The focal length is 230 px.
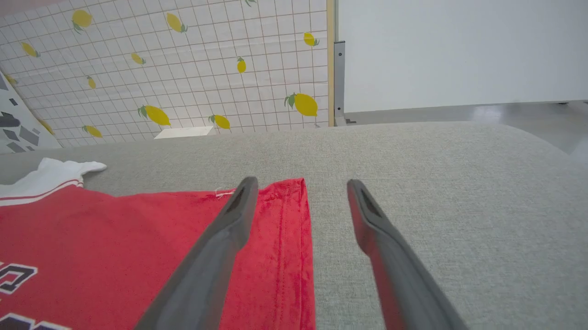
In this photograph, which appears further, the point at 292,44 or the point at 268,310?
the point at 292,44

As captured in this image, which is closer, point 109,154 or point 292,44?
point 109,154

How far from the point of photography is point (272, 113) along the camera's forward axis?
859mm

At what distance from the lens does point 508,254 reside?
0.162m

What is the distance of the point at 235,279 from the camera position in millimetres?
158

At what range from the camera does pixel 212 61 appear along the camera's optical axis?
758mm

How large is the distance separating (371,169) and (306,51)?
0.595 meters

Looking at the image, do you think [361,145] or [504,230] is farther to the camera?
[361,145]

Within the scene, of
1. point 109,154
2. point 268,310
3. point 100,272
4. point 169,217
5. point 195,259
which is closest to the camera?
point 195,259

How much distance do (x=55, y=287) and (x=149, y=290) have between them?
0.271ft

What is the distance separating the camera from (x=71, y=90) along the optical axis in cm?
85.1

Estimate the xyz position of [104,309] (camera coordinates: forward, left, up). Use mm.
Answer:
(149, 131, -100)

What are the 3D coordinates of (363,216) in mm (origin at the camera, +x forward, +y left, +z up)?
(85, -26, -20)

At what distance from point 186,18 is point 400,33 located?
2.405 feet

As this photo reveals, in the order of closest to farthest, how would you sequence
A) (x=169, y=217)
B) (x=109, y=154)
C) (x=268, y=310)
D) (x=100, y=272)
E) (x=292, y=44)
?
(x=268, y=310)
(x=100, y=272)
(x=169, y=217)
(x=109, y=154)
(x=292, y=44)

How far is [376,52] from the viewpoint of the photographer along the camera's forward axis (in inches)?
34.12

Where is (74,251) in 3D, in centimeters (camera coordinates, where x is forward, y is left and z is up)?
(19.1, 19.4, -7.8)

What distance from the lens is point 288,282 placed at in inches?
6.11

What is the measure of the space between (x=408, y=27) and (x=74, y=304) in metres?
1.052

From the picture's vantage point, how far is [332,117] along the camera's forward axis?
2.780 ft

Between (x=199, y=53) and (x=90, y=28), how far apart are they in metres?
0.368

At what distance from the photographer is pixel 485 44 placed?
2.692 feet

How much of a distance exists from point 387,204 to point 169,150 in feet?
1.018
